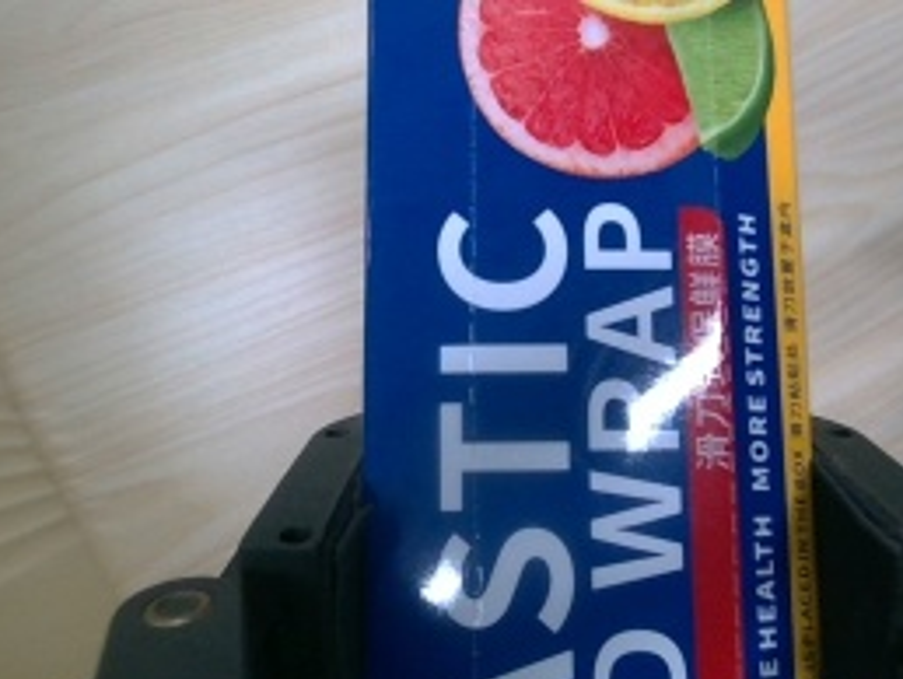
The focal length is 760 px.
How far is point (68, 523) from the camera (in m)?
0.276
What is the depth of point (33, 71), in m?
0.268
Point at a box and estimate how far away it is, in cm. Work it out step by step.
Position in the image: (575, 435)
Endpoints: (365, 420), (810, 420)
Apparent size = 810 - 365 = 445 px
Real size ≈ 5.1 cm
Depth = focal length · real size / apparent size = 760 · 5.1 / 445 = 8.7 cm
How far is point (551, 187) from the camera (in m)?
0.090
